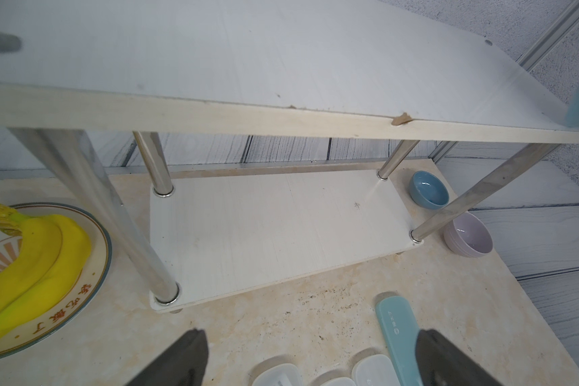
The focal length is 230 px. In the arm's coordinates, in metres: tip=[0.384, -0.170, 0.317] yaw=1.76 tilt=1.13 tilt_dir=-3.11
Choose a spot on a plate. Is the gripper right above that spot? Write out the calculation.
Plate: at (37, 328)
Going straight down, the gripper lands at: (240, 372)
Error right in the image ~ -0.251 m
Error up in the image ~ 0.039 m
Image right, in the arm's axes = (cos(yaw), sin(yaw)) = (cos(1.76), sin(1.76)) = (-0.188, 0.982)
Image up, in the arm's axes = (-sin(yaw), cos(yaw)) = (-0.982, -0.188)
Move = error right * image right + error up * image up = -0.251 * (-0.188, 0.982) + 0.039 * (-0.982, -0.188) = (0.009, -0.254) m
Goal = tip + move = (0.384, -0.170) + (0.009, -0.254) = (0.393, -0.424) m
Length of the move = sqrt(0.009**2 + (-0.254)**2) = 0.254 m
Lined up (within 0.02 m)? 0.254 >= 0.02, so no
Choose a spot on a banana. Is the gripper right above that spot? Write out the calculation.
Banana: at (37, 265)
Going straight down, the gripper lands at: (240, 372)
Error right in the image ~ -0.255 m
Error up in the image ~ 0.093 m
Image right, in the arm's axes = (cos(yaw), sin(yaw)) = (cos(1.76), sin(1.76)) = (-0.188, 0.982)
Image up, in the arm's axes = (-sin(yaw), cos(yaw)) = (-0.982, -0.188)
Move = error right * image right + error up * image up = -0.255 * (-0.188, 0.982) + 0.093 * (-0.982, -0.188) = (-0.043, -0.268) m
Goal = tip + move = (0.384, -0.170) + (-0.043, -0.268) = (0.341, -0.438) m
Length of the move = sqrt((-0.043)**2 + (-0.268)**2) = 0.271 m
Lined up (within 0.02 m)? 0.271 >= 0.02, so no
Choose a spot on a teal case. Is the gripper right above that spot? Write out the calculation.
Teal case: at (395, 314)
Going straight down, the gripper lands at: (240, 372)
Error right in the image ~ 0.272 m
Error up in the image ~ 0.088 m
Image right, in the arm's axes = (cos(yaw), sin(yaw)) = (cos(1.76), sin(1.76)) = (-0.188, 0.982)
Image up, in the arm's axes = (-sin(yaw), cos(yaw)) = (-0.982, -0.188)
Move = error right * image right + error up * image up = 0.272 * (-0.188, 0.982) + 0.088 * (-0.982, -0.188) = (-0.138, 0.251) m
Goal = tip + move = (0.384, -0.170) + (-0.138, 0.251) = (0.246, 0.081) m
Length of the move = sqrt((-0.138)**2 + 0.251**2) = 0.286 m
Lined up (within 0.02 m)? 0.286 >= 0.02, so no
